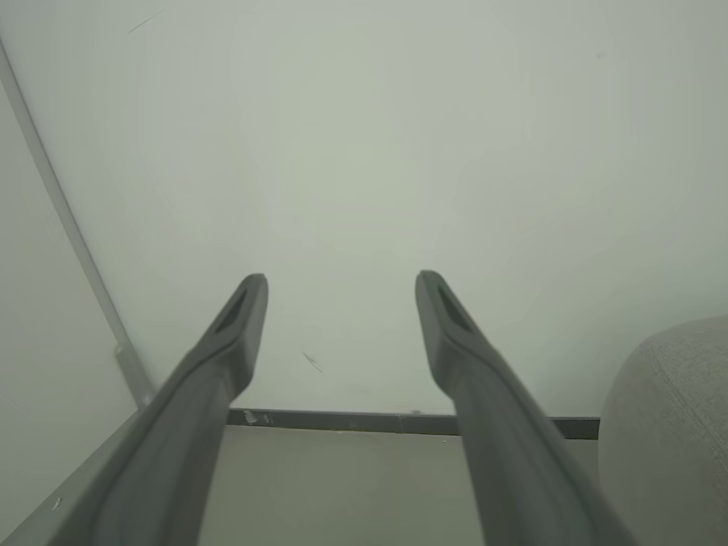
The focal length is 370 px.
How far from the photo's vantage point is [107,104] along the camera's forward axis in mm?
657

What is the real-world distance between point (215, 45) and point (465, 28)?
36.1cm

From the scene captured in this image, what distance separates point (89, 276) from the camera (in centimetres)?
80.4

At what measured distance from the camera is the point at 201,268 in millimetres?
747

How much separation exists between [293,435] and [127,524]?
856 mm

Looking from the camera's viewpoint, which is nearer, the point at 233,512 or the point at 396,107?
the point at 396,107

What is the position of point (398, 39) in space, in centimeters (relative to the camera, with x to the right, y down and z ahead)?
(4.4, -30.6, 52.5)

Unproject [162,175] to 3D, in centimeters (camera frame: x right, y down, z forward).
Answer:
(-37.6, -18.4, 68.9)

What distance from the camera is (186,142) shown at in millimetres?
653

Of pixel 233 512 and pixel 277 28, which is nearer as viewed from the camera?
pixel 277 28

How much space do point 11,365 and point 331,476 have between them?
63.9 cm

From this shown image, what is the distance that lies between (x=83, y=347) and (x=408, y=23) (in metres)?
0.862

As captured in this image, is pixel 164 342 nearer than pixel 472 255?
No

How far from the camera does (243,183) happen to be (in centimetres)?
65.6

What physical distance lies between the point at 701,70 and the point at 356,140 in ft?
1.355

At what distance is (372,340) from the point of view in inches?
28.42

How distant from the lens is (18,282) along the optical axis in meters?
0.654

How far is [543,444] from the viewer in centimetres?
6.3

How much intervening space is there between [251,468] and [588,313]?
690 millimetres

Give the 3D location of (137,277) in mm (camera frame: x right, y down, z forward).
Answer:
(-503, 9, 799)

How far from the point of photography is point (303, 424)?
839 mm
